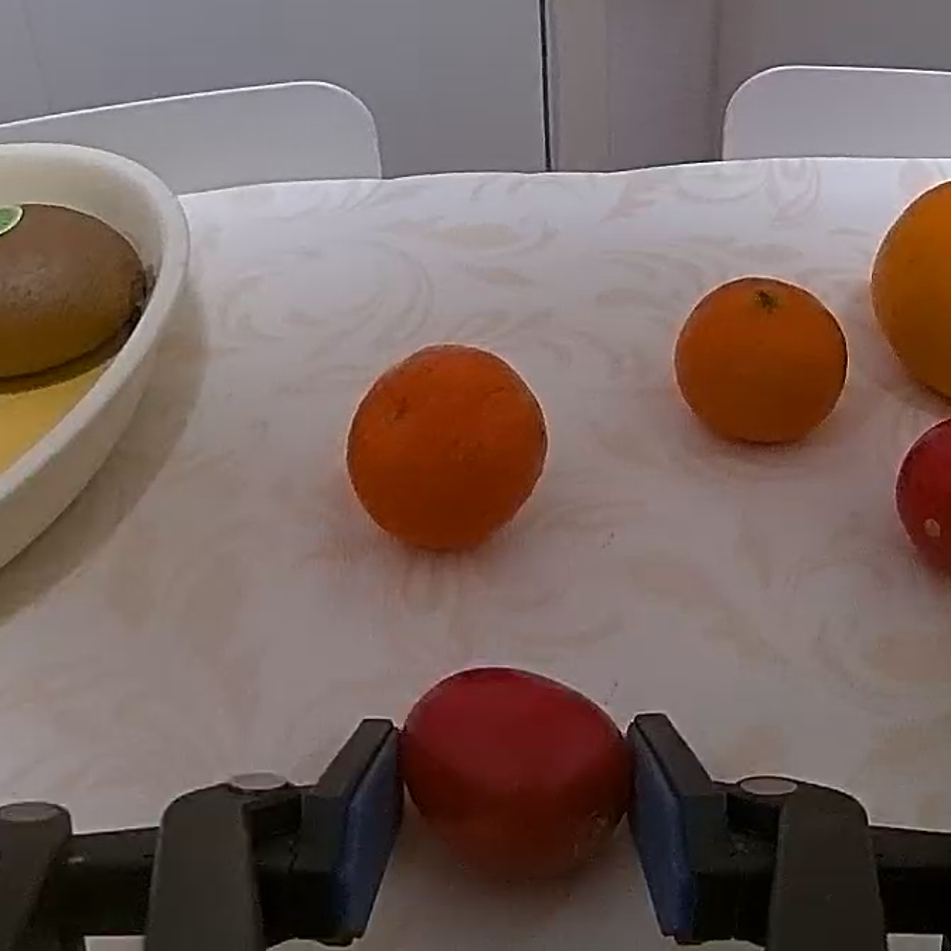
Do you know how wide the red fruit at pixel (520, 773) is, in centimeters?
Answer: 3.3 cm
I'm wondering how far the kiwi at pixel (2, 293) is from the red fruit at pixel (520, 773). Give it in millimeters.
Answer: That's roughly 168 mm.
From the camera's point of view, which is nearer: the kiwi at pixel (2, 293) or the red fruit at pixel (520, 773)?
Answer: Pretty sure it's the red fruit.
